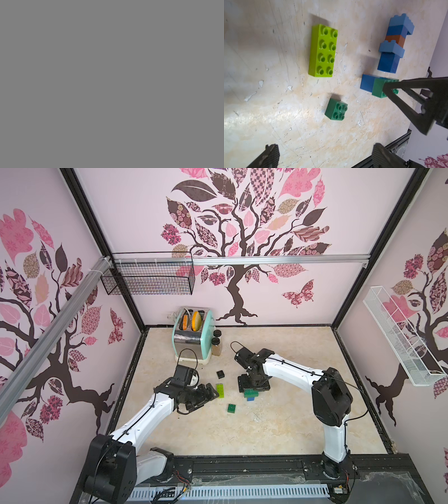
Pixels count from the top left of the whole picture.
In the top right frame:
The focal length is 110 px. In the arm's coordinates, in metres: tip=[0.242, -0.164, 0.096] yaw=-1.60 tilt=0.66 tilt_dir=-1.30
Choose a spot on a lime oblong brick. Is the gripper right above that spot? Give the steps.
Lime oblong brick: at (323, 50)
Going straight down, the gripper lands at: (288, 110)
Offset right in the image ≈ 0.047 m
Offset up in the image ≈ 0.078 m
Image right, in the arm's axes = (cos(yaw), sin(yaw)) = (cos(-1.60), sin(-1.60)) = (-0.029, -1.000)
Image up, in the arm's axes = (-sin(yaw), cos(yaw)) = (1.000, -0.029)
Move = offset right * image right + offset up * image up = 0.047 * (-0.029, -1.000) + 0.078 * (1.000, -0.029) = (0.077, -0.049) m
New position = tip + move = (0.242, -0.164) + (0.077, -0.049) = (0.319, -0.213) m
Length of the move = sqrt(0.077^2 + (-0.049)^2) = 0.091 m
Lined up (within 0.02 m)? 0.091 >= 0.02, so no
